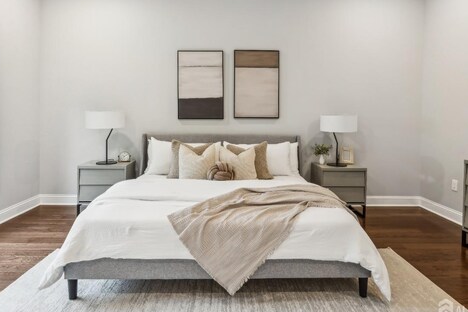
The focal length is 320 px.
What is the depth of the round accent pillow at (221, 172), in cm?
335.7
